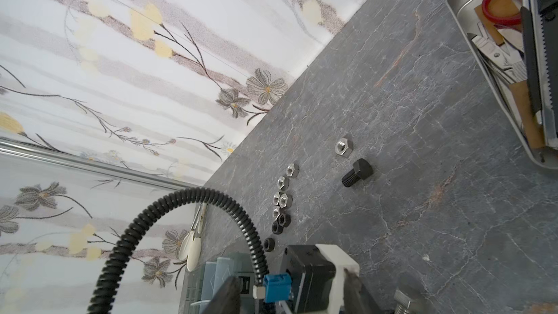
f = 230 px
Please indicate whether the gripper jaws are to the right or left of the silver nut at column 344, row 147 in the image.

left

In image terms, is the needed movement of the black screw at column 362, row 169 to the left or to the right to align it with the gripper?

left

